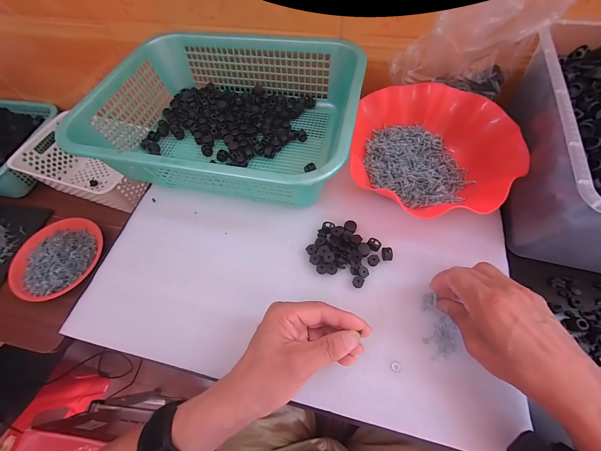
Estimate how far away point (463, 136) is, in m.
0.332
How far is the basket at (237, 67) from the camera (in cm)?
40.2
